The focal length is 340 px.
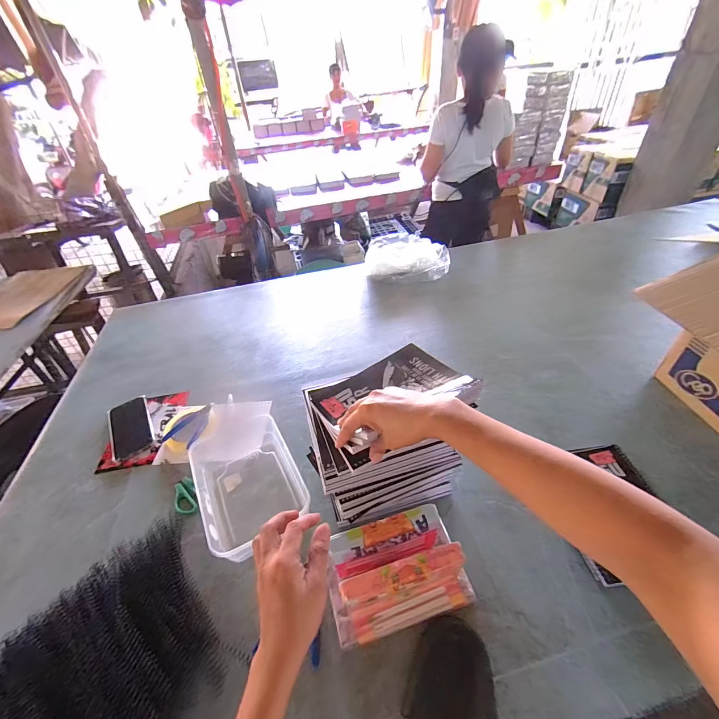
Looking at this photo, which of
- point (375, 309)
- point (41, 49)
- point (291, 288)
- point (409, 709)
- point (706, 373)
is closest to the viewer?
point (409, 709)

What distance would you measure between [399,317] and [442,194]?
1.211 meters

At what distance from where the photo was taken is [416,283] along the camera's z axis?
45.30 inches

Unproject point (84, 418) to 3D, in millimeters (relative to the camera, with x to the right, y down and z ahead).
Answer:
(-626, 135, 785)

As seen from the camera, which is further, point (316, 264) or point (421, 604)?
point (316, 264)

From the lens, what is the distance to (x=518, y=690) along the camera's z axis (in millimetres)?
413

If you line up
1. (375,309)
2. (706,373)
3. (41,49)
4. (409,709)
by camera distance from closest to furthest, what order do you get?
(409,709)
(706,373)
(375,309)
(41,49)

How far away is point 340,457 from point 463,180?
1.775 meters

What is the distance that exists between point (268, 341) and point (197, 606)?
2.080 ft

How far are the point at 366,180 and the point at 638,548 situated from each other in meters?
2.498

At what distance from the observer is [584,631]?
444 mm

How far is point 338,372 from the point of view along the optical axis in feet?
2.814

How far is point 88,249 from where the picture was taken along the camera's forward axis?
2030mm

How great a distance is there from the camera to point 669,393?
0.717 m

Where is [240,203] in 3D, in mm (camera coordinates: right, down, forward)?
(-631, -827, 1830)

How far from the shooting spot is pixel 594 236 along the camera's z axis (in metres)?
1.179

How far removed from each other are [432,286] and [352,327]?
341mm

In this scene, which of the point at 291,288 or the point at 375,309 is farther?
the point at 291,288

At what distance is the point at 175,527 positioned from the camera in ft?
1.922

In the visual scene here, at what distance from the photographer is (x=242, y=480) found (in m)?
0.642

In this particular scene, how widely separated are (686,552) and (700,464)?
0.530m

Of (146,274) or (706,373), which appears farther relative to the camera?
(146,274)

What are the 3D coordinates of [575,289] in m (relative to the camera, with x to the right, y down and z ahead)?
(0.780, -0.252, 1.248)
